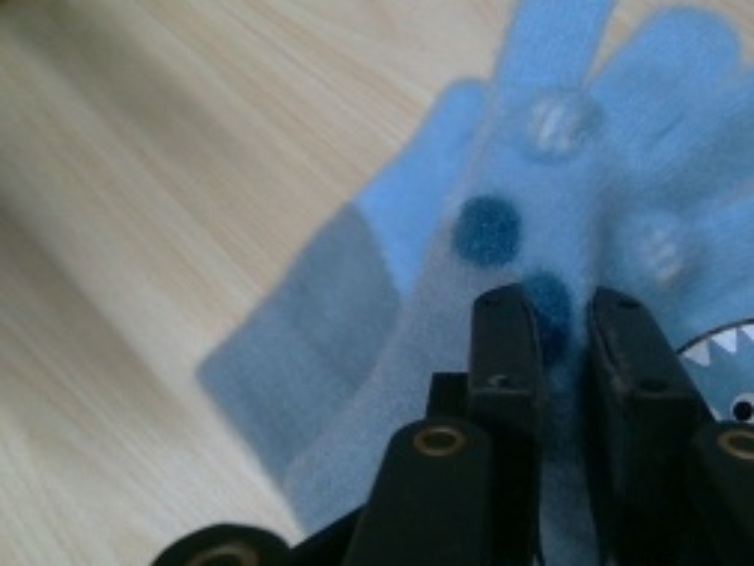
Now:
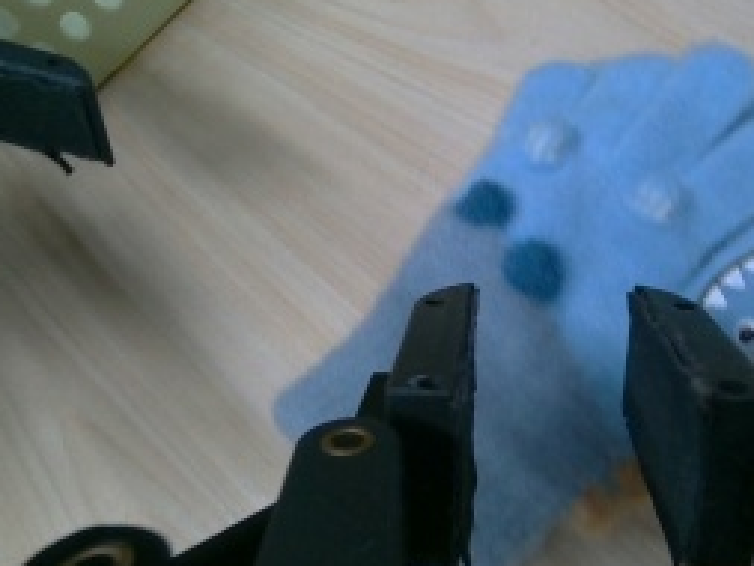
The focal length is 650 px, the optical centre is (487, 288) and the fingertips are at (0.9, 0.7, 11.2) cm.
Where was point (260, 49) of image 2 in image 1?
[161, 2]
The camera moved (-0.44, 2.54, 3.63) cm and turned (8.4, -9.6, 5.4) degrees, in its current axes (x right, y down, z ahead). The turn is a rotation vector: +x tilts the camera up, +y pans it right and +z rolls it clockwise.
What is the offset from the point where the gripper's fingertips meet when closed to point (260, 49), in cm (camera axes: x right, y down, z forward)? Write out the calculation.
Same point in image 1: (161, 2)
Lens distortion: small
With the camera's turn undone = (161, 2) rotated by (-8.4, 9.6, -5.4) degrees = (281, 147)
Shift in y = 147 - 49 = 98 px
Pixels from centre = 147 - 288 = -141 px
Depth = (focal length * move down - pixels from centre * move ahead) / shift = (650 * 2.54 - (-141) * 3.63) / 98 = (1651 - (-511.83)) / 98 = 2162.83 / 98 = 22.1 cm
Right of the camera = (x - centre x) * depth / focal length = (260 - 487) * 22.1 / 650 = -7.7 cm
Down from the camera = (y - centre y) * depth / focal length = (49 - 288) * 22.1 / 650 = -8.1 cm
Offset = (right, down, depth) - fingertips = (-7.7, -8.1, 22.1) - (0.9, 0.7, 11.2) = (-8.6, -8.8, 10.9) cm
If I closed now, would that point be between the fingertips? no
